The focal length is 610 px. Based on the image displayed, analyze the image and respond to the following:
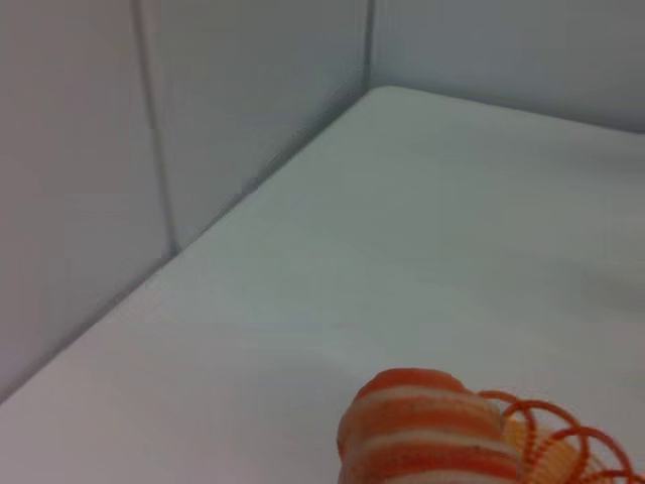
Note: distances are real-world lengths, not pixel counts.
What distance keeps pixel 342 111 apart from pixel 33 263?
46.7 cm

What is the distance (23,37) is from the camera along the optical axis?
34.7cm

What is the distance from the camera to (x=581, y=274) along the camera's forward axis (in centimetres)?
50.2

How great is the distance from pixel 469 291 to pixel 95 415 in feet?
0.94

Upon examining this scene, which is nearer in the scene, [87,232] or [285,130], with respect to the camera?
[87,232]

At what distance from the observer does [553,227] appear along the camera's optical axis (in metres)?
0.55

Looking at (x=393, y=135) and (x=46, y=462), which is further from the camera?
(x=393, y=135)

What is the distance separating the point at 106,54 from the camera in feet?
1.33

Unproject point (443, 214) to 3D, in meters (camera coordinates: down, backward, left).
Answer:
(-0.028, -0.570, -0.119)

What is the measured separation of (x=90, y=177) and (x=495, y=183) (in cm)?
38.3

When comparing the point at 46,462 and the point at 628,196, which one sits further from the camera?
the point at 628,196

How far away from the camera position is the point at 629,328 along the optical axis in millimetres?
454

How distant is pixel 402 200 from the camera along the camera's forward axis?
0.59 m

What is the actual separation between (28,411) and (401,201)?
1.177 ft

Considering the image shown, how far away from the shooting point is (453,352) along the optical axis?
1.427 feet

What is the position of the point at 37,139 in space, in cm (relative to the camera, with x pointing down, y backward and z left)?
(-6.4, -37.6, 16.9)

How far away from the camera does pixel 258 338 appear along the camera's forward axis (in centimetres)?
44.6

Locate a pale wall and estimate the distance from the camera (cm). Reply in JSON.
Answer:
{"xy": [152, 151], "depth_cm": 47.3}
